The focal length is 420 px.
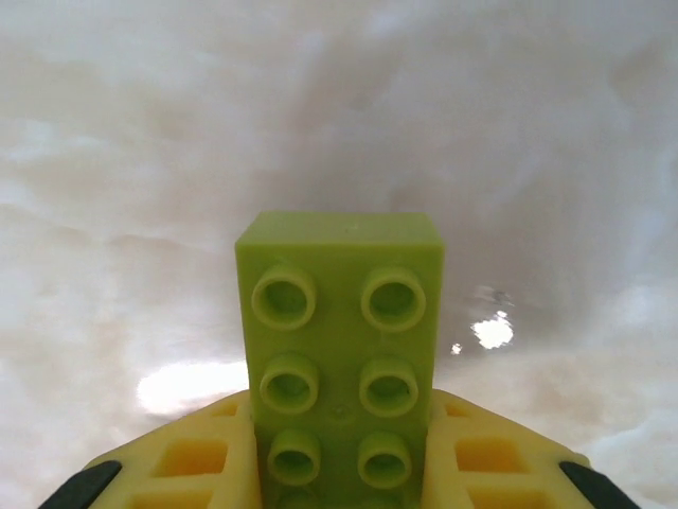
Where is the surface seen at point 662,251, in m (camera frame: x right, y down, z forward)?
(0.078, -0.002, 0.100)

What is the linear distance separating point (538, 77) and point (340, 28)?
4.5 centimetres

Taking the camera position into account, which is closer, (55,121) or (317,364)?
(317,364)

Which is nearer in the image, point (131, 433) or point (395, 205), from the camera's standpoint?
point (395, 205)

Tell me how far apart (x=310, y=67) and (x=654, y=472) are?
143 millimetres

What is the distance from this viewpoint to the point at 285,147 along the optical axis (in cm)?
9.8

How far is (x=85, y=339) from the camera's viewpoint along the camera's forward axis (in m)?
0.11

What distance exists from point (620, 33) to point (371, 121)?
0.182 feet

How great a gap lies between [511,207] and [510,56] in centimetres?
3.3

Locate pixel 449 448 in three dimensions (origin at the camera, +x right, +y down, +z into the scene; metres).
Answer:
(0.018, 0.031, 0.068)

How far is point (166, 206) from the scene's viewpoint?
0.10 m

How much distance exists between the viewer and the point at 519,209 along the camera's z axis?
99mm

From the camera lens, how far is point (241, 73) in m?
0.09

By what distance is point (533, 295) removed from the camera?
0.343 ft

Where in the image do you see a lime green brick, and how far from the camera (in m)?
[339,350], 0.068 m

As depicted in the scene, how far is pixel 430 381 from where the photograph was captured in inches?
2.75

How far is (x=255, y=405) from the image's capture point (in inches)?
2.87

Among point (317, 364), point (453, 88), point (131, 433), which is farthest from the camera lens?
point (131, 433)
